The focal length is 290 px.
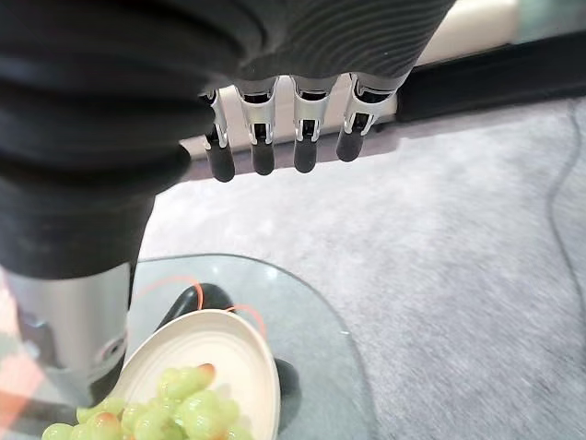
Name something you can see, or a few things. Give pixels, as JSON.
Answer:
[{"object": "plate", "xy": [225, 345]}]

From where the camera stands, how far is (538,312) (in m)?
0.591

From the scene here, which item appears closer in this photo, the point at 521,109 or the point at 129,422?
the point at 129,422

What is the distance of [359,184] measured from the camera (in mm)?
1029

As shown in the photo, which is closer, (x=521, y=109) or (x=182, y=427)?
(x=182, y=427)

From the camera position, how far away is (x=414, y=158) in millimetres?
1031

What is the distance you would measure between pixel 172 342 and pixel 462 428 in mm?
512

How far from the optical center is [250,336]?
28.4 centimetres

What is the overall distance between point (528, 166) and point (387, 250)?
1.517ft

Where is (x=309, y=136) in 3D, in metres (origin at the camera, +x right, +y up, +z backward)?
(0.009, 0.048, -0.173)

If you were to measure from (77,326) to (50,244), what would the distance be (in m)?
0.029

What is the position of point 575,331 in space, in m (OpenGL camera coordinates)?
(0.521, -0.206, -0.551)

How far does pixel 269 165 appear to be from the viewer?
185 mm

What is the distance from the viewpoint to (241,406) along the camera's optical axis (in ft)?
0.784

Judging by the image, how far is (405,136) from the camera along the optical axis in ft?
3.722

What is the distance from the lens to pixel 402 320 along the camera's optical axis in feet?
2.140

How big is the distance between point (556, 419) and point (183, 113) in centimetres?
69.9

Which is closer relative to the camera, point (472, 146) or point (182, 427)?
point (182, 427)
